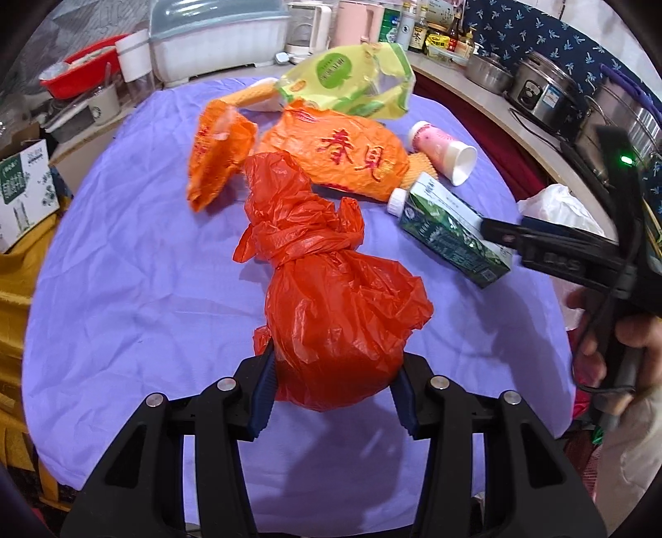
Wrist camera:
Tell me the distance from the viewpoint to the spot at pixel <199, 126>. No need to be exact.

22 centimetres

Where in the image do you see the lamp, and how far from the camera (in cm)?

not visible

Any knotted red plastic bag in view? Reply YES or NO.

YES

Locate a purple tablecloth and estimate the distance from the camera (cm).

<145, 269>, 18 centimetres

